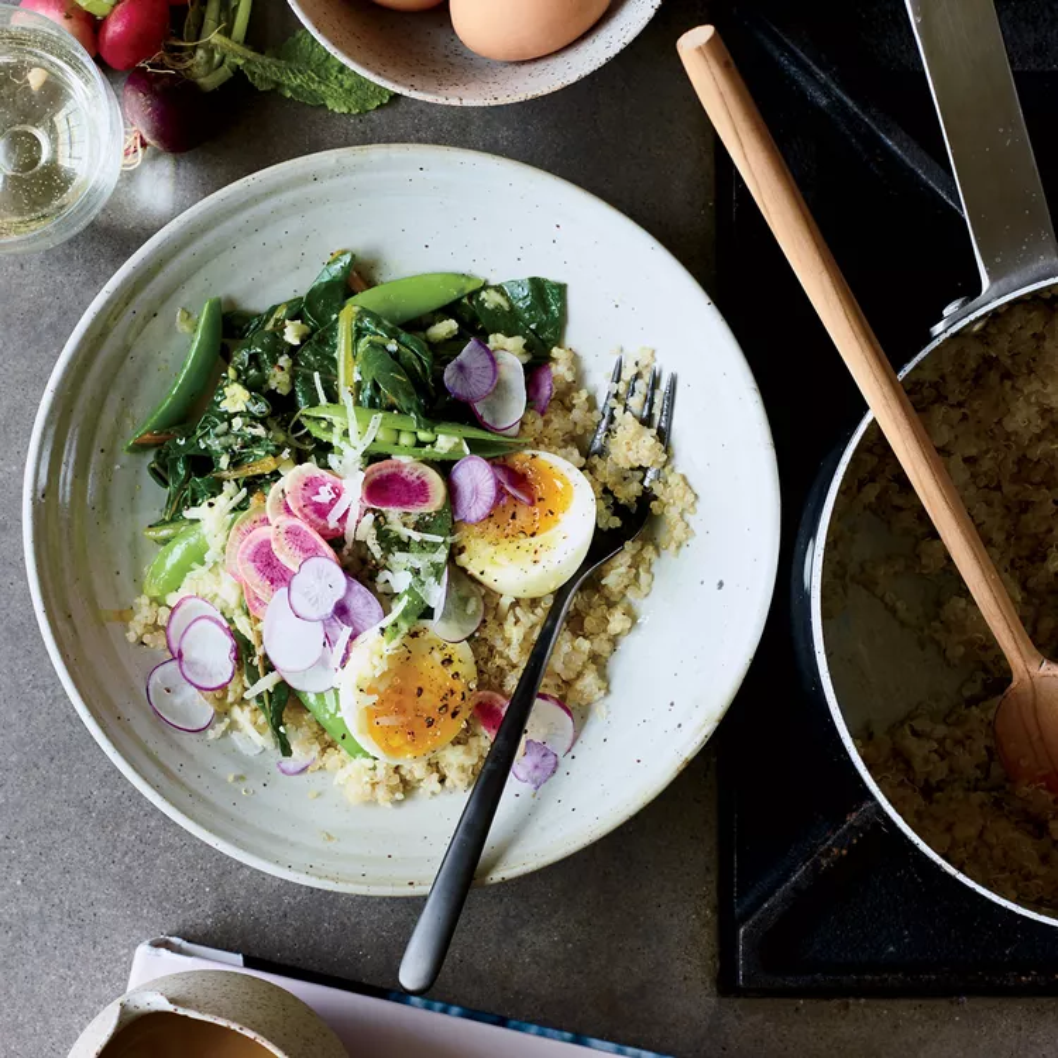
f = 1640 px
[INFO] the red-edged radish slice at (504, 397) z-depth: 51.0 cm
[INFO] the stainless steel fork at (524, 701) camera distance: 49.1 cm
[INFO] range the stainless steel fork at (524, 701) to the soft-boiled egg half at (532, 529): 5.4 cm
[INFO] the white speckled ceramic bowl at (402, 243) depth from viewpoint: 52.6 cm
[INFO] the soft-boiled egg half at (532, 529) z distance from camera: 50.5 cm
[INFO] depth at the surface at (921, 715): 49.7 cm
